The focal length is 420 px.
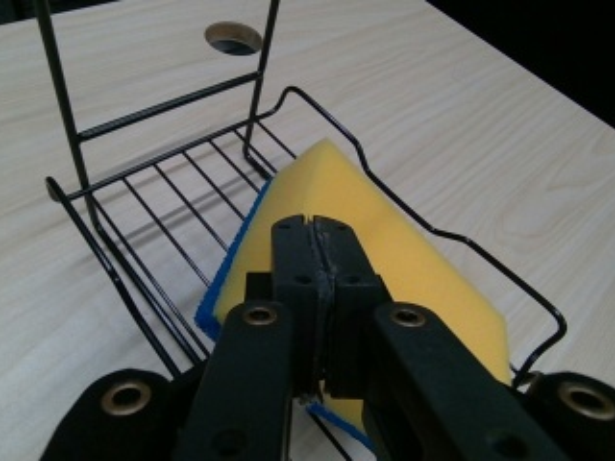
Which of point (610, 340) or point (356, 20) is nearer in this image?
point (610, 340)

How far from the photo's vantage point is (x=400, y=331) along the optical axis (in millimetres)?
70

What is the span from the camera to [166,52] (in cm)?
31.5

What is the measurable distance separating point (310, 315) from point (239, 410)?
0.032 metres

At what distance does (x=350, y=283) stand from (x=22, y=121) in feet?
0.845

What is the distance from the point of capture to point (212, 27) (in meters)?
0.349

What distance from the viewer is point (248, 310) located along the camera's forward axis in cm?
7.3

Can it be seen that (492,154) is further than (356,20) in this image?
No

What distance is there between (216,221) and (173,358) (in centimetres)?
8.2

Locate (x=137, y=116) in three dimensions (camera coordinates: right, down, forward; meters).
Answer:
(-0.079, -0.053, 0.186)

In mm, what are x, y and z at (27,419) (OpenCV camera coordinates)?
(-115, 78, 161)

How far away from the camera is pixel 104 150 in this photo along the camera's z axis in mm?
248

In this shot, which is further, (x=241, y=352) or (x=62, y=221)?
(x=62, y=221)

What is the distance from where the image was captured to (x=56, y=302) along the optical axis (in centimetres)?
19.0

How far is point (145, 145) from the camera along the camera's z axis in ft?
0.846

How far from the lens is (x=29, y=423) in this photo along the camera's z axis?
16.1 centimetres

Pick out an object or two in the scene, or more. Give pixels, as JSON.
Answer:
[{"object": "rack", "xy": [145, 173]}, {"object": "blue underside", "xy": [208, 314]}, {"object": "sponge", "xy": [385, 231]}]

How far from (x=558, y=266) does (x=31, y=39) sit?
0.401m
